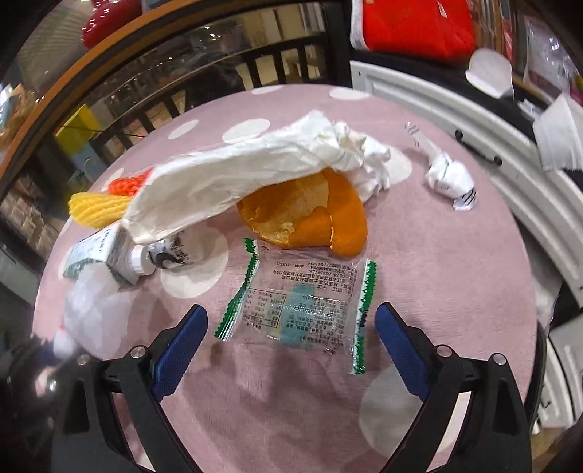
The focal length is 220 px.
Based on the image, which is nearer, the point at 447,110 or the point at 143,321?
the point at 143,321

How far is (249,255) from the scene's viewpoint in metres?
0.162

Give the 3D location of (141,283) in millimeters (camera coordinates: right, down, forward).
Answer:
(-138, 36, 169)

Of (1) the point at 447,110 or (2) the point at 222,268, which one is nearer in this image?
(2) the point at 222,268

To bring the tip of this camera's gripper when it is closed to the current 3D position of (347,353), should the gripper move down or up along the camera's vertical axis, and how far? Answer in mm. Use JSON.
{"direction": "down", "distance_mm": 24}

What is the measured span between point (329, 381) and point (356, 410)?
24 millimetres

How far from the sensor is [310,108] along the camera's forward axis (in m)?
0.283

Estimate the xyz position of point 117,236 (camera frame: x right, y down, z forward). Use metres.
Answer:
(-0.144, -0.007, 0.142)

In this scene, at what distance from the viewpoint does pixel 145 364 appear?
6.0 cm

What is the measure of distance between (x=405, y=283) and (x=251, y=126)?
281 mm

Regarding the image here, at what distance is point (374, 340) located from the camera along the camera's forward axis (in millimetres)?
112

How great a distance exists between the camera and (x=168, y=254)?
139 millimetres

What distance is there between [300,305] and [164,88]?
3.639ft

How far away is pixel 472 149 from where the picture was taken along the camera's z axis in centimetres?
27.8

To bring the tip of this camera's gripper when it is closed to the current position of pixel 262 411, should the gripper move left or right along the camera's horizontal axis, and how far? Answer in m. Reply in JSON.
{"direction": "left", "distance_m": 0.018}

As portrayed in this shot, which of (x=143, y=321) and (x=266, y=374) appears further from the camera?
(x=143, y=321)

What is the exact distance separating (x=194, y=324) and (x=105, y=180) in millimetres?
493

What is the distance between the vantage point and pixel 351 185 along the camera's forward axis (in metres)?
0.129

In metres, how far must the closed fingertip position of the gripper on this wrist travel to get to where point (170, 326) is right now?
0.096

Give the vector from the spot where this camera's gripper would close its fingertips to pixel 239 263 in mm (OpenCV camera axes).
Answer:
(-40, -22, 30)

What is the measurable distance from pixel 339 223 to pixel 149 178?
98mm

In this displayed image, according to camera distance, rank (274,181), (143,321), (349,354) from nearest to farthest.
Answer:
1. (274,181)
2. (349,354)
3. (143,321)

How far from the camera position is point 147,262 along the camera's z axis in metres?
0.162

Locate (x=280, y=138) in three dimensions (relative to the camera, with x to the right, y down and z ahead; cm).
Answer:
(-0.4, -3.7, 7.1)

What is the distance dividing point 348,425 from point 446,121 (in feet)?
1.607

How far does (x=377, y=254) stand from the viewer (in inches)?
5.54

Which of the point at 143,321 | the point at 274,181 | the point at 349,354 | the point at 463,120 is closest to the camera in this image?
the point at 274,181
